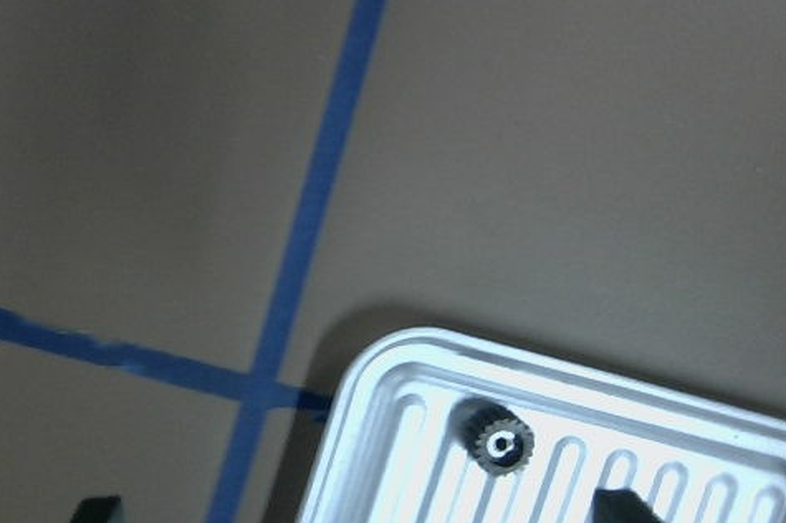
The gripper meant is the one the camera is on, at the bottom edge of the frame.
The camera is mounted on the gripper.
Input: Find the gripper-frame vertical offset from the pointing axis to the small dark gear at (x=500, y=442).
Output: 21 millimetres down.
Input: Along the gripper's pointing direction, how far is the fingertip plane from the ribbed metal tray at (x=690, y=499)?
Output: About 107 millimetres.
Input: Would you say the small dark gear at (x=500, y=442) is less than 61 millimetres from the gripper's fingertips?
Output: No.
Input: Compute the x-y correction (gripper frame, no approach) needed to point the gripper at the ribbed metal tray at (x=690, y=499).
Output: 127 millimetres to the right, 46 millimetres down.
